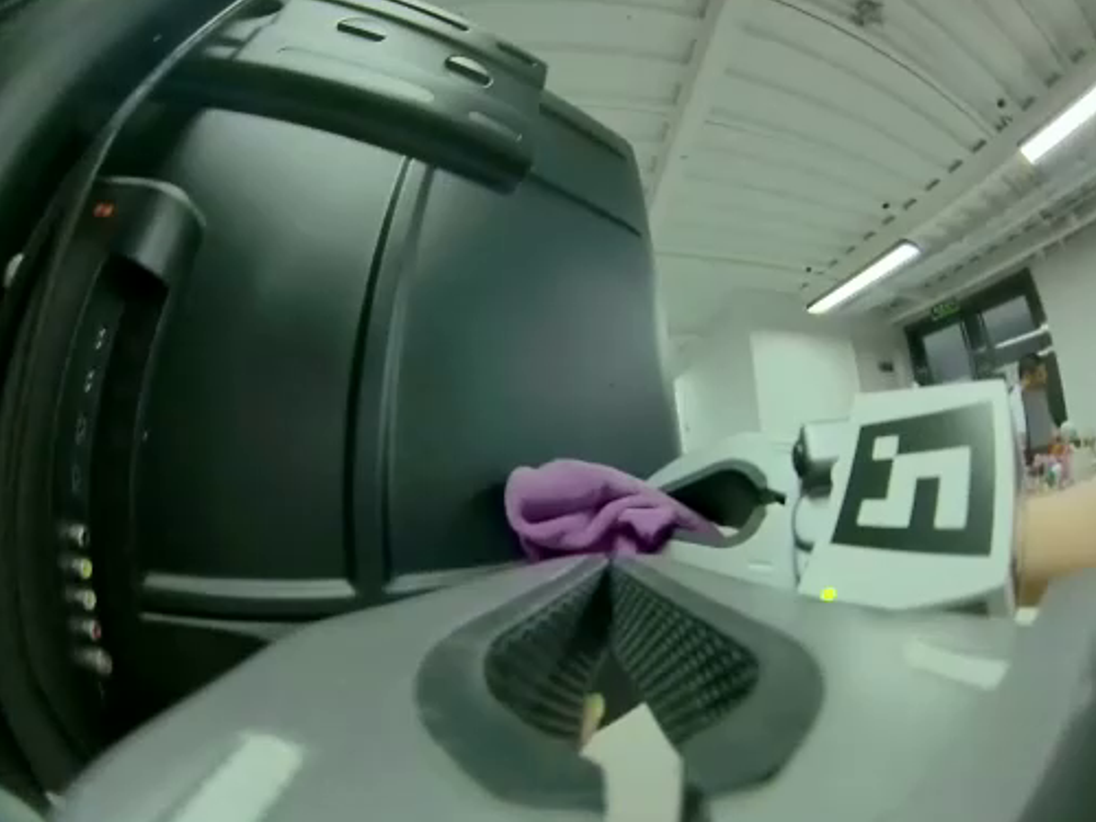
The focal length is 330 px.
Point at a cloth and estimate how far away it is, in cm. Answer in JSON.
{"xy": [579, 507], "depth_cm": 18.5}
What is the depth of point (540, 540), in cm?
17.3
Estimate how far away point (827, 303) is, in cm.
254.7
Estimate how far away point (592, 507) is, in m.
0.19
